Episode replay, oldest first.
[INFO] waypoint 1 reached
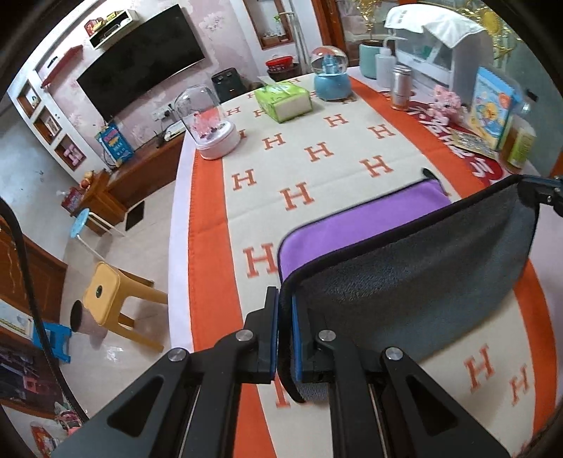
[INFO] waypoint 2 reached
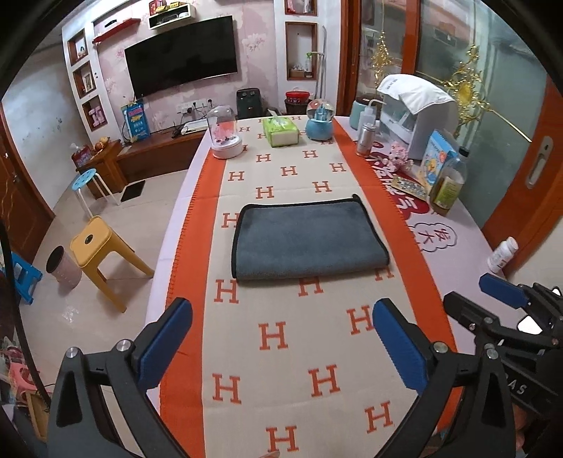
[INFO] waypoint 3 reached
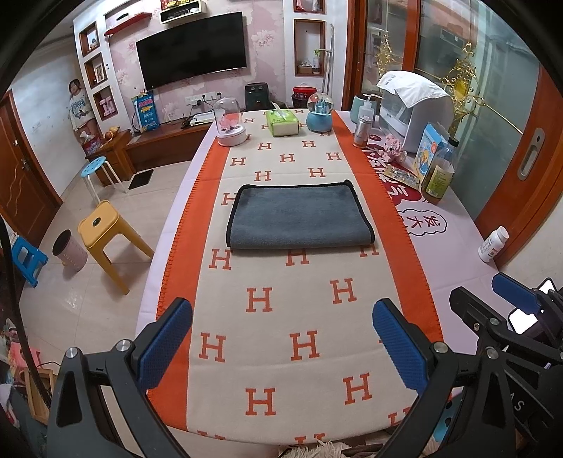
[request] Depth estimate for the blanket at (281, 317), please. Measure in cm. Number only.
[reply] 34.4
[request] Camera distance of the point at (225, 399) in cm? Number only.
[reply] 25.7
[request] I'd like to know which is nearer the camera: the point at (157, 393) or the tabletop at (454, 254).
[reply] point at (157, 393)
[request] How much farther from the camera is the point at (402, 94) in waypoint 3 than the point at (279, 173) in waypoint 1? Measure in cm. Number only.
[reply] 13.7
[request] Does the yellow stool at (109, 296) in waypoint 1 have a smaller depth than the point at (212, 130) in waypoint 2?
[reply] no
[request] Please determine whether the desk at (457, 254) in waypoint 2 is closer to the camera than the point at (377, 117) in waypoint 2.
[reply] yes
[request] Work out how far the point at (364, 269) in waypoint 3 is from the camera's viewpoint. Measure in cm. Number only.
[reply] 39.3
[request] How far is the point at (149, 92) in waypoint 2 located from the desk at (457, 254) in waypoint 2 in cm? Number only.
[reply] 255.3
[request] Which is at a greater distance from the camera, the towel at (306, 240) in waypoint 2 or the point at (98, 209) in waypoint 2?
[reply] point at (98, 209) in waypoint 2
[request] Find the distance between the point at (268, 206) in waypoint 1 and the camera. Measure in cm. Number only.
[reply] 34.1
